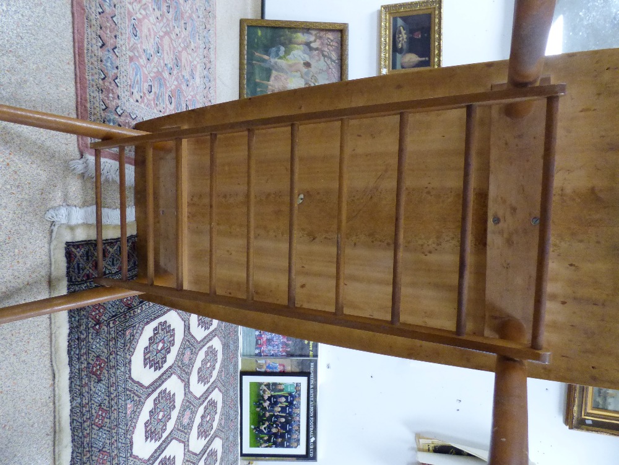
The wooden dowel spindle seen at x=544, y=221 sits 496 millimeters from the camera.
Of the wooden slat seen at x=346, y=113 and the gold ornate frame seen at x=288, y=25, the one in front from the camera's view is the wooden slat.
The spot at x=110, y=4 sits 976 millimeters from the camera.
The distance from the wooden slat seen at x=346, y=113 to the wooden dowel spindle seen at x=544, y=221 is 302 millimeters.
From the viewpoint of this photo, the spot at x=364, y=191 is 709 millimeters away.
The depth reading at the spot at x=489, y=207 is 606 millimeters.
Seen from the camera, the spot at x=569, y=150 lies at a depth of 577 millimeters.
